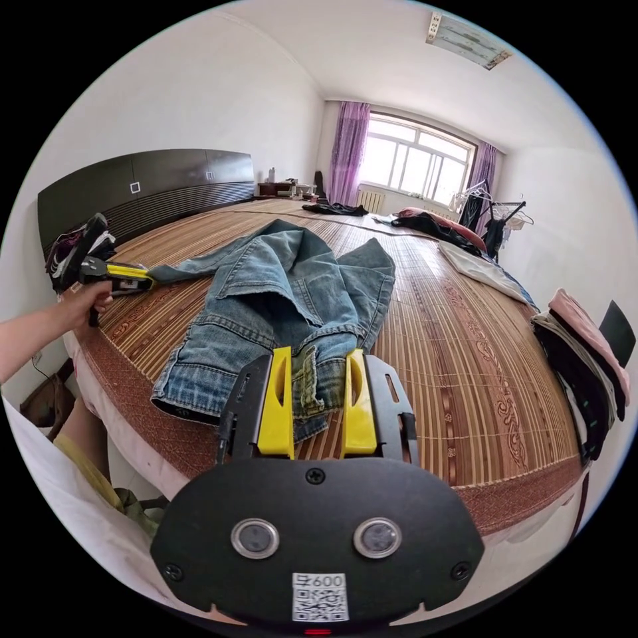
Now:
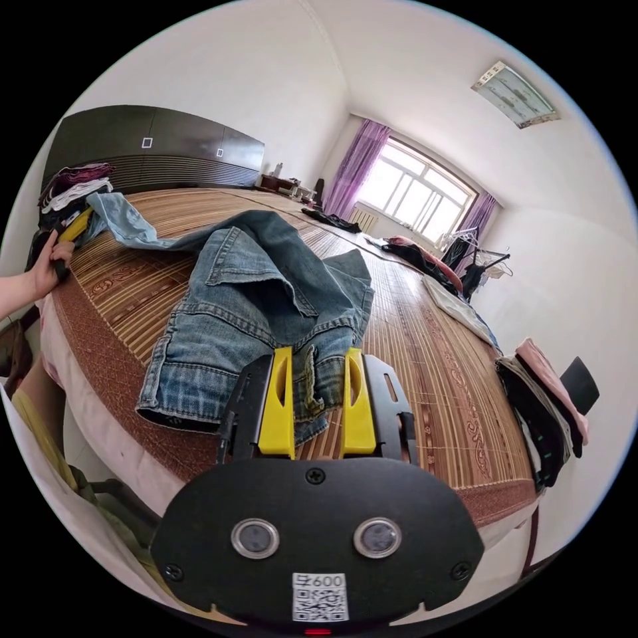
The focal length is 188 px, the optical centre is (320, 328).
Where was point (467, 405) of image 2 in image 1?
[497, 381]
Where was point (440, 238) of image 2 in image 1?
[453, 200]
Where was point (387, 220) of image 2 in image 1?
[395, 194]
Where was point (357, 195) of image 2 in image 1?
[358, 177]
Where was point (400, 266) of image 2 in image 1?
[412, 238]
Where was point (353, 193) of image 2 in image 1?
[354, 177]
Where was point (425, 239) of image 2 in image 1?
[438, 205]
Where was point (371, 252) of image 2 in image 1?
[381, 231]
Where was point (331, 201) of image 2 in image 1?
[334, 191]
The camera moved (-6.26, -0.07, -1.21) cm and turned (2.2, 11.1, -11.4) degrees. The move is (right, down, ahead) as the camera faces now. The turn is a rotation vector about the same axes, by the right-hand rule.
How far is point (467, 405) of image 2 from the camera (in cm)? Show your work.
Match in image 1: (497, 381)
Lens distortion: too large to triangulate
Depth by eye: about 30.4 cm
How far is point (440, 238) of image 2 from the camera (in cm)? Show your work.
Match in image 1: (453, 200)
Lens distortion: too large to triangulate
Depth by eye: about 416.3 cm
